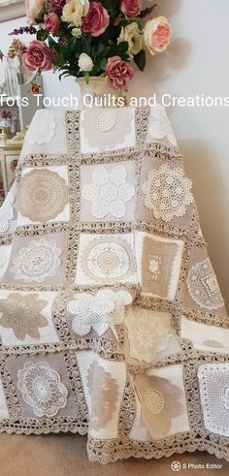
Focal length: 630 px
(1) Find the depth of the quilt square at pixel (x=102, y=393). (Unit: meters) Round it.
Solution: I'd say 1.88 meters.
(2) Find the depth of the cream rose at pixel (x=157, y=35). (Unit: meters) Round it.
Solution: I'd say 2.41 meters.
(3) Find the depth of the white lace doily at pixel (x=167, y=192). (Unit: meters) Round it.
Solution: I'd say 2.26 meters.
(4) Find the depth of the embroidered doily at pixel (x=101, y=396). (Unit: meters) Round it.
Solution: I'd say 1.88 meters.
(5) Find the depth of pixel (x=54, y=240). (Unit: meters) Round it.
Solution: I'd say 2.28 meters.
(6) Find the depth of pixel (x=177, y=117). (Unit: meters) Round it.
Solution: I'd say 2.63 meters.
